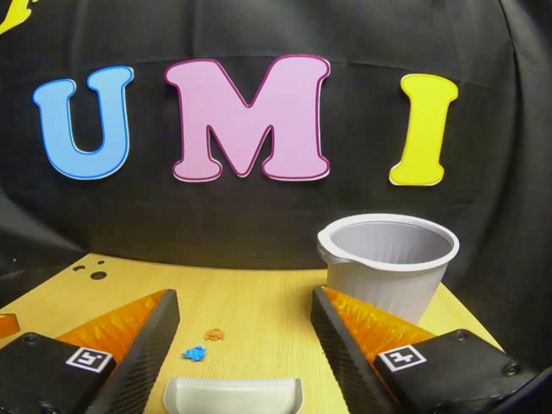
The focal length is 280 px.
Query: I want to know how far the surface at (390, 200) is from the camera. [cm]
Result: 61.0
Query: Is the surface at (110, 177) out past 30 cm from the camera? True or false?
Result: true
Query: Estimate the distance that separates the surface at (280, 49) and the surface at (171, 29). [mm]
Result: 245
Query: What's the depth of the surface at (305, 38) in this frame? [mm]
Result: 445
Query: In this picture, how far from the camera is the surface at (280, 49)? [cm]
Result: 45.5
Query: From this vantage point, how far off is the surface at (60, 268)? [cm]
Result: 68.3
